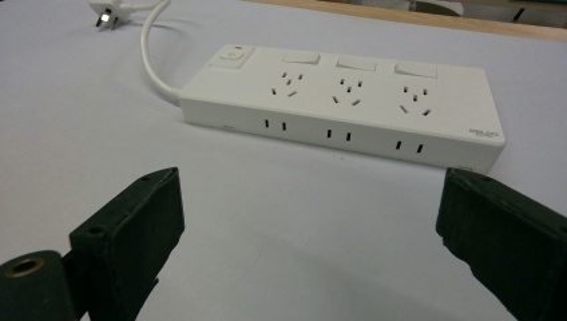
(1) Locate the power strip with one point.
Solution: <341, 100>
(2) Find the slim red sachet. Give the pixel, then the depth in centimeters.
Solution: no slim red sachet in view
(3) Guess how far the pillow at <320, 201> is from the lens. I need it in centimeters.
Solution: pillow not found
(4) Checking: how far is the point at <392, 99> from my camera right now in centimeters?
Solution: 19.3 centimetres
